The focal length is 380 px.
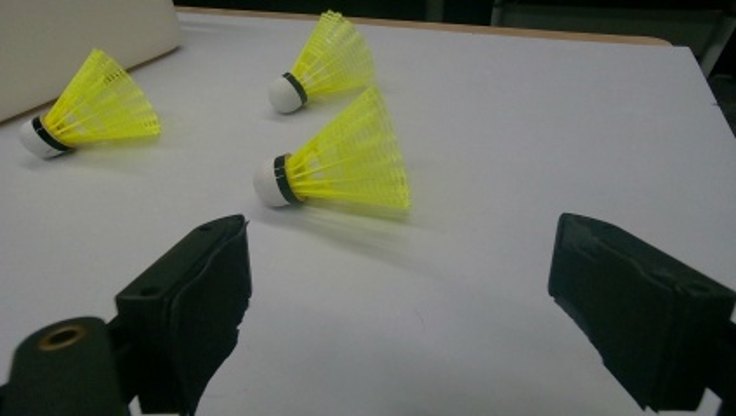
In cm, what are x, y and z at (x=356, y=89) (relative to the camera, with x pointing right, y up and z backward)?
(-0.9, 10.2, -32.4)

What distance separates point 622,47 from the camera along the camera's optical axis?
0.37m

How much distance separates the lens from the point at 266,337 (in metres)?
0.15

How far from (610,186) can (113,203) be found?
288 millimetres

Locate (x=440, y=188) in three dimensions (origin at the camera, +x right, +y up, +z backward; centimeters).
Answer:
(4.2, 1.1, -21.8)

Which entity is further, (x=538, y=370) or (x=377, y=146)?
(x=377, y=146)

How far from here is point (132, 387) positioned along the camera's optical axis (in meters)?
0.06

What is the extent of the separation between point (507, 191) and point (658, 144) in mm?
115

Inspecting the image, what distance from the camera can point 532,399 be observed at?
0.13 m

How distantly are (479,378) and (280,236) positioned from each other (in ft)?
0.38

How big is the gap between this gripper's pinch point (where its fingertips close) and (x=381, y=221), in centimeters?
8.7

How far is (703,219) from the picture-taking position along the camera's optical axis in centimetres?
18.8

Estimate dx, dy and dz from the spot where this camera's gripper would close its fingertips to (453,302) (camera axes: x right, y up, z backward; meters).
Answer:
(0.028, -0.033, -0.047)

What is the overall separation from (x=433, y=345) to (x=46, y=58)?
1.271 feet

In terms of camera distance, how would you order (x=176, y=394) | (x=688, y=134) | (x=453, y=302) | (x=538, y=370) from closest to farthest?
(x=176, y=394), (x=538, y=370), (x=453, y=302), (x=688, y=134)

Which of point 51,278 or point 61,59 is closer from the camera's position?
point 51,278

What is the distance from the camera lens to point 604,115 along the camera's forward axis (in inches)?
10.67

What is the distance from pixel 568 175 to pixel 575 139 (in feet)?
0.14

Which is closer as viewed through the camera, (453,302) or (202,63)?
(453,302)

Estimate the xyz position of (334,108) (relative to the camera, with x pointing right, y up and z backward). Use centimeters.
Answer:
(-2.7, 8.0, -30.2)

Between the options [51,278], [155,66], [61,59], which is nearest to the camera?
[51,278]

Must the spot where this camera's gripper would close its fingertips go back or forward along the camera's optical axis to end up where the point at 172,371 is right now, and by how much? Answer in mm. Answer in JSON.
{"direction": "back", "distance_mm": 49}

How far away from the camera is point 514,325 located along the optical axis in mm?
149

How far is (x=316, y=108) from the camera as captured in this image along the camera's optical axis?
11.96 inches

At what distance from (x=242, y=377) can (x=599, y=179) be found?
21.1cm

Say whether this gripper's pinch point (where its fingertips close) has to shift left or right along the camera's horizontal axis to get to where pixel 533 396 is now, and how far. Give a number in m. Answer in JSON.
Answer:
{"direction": "right", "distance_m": 0.048}

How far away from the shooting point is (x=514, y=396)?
0.13m
